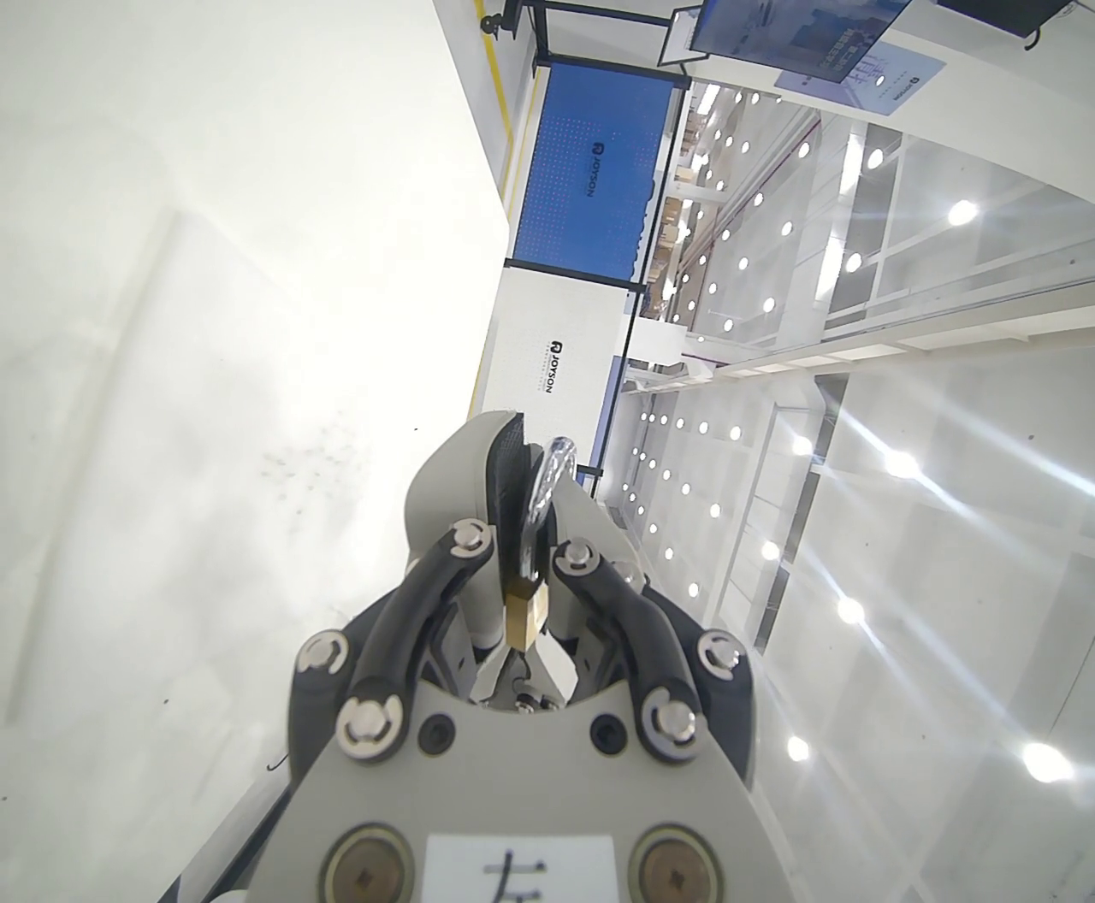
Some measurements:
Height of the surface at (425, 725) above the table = 0.147 metres
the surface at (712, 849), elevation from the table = 0.188 metres
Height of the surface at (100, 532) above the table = 0.000 metres
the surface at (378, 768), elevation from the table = 0.143 metres
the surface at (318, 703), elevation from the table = 0.129 metres
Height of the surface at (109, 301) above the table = 0.000 metres
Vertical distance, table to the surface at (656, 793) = 0.181 metres
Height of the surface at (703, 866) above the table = 0.187 metres
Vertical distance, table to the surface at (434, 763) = 0.151 metres
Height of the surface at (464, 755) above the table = 0.154 metres
